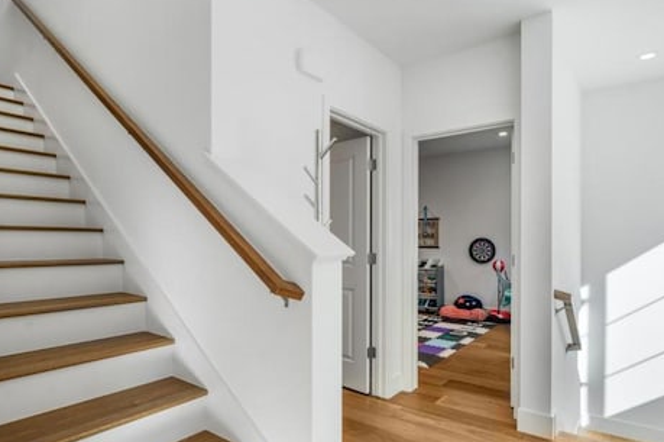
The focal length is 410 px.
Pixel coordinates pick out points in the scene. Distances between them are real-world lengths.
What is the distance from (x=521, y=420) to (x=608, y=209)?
234 cm

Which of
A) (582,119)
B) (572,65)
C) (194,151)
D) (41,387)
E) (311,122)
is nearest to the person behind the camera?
(41,387)

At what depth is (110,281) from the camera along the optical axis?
223 centimetres

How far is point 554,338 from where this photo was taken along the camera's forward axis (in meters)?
2.65

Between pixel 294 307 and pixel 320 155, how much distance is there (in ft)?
3.25

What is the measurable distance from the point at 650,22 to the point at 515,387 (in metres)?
2.67

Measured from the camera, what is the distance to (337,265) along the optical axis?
167 cm

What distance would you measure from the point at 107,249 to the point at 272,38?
1550 millimetres

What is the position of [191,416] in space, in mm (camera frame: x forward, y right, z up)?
(1753, -611, -852)

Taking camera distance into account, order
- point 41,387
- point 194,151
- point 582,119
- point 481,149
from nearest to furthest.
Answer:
point 41,387, point 194,151, point 582,119, point 481,149

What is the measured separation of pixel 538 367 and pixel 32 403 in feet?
8.96

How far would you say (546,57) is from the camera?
266 cm

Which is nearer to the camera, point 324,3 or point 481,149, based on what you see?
point 324,3

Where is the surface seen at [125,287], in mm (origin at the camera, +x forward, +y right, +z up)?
(2259, -1153, -373)

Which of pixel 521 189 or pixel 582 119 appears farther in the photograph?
pixel 582 119

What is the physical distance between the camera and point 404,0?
2.56 metres

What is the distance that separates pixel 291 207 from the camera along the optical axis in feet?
5.92

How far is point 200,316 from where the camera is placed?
1.88m

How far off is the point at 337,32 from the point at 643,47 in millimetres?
2315

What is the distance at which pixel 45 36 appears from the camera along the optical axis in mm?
2701

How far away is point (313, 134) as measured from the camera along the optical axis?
8.48 feet

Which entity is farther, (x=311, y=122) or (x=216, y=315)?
(x=311, y=122)

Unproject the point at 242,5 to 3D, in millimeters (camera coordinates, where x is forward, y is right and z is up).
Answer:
(2086, -456, 1093)
